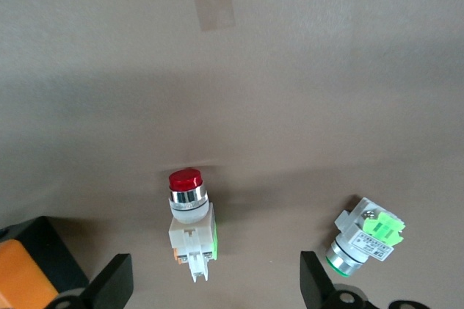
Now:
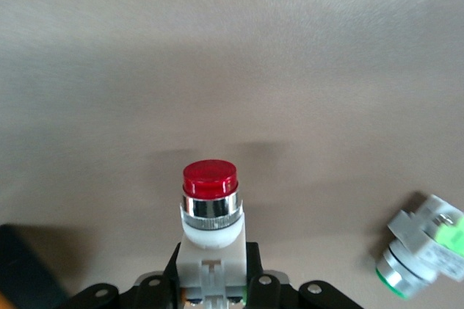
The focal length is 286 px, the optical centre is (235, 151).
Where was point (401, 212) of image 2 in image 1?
[343, 211]
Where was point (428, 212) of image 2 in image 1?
[360, 210]
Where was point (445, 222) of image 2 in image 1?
[369, 216]
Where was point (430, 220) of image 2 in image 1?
[360, 215]
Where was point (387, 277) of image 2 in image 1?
[333, 261]
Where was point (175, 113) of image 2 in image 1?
[174, 134]
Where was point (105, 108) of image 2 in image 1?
[123, 130]
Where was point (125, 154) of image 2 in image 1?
[136, 163]
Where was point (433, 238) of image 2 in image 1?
[361, 228]
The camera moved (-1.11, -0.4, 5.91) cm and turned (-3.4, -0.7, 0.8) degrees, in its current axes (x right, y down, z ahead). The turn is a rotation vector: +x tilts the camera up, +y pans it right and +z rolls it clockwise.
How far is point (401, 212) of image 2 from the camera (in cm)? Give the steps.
Same point in image 1: (343, 211)
Lens distortion: small
Without the rotation = (343, 211) rotated by (3.4, 0.7, -0.8) degrees = (347, 192)
Parallax in x = 347 - 401 = -54 px
Pixels from centre = 347 - 235 = 112 px
Depth = (focal length · move right - pixels from centre · move ahead) / parallax = (286 · (-1.11) - 112 · 5.91) / (-54) = (-317.46 - 661.92) / (-54) = -979.38 / (-54) = 18.1 cm
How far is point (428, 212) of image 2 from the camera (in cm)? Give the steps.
Same point in image 1: (360, 210)
Lens distortion: small
Without the rotation = (360, 210) rotated by (3.4, 0.7, -0.8) degrees = (364, 191)
Parallax in x = 364 - 428 = -64 px
Pixels from centre = 364 - 235 = 129 px
Depth = (focal length · move right - pixels from centre · move ahead) / parallax = (286 · (-1.11) - 129 · 5.91) / (-64) = (-317.46 - 762.39) / (-64) = -1079.85 / (-64) = 16.9 cm
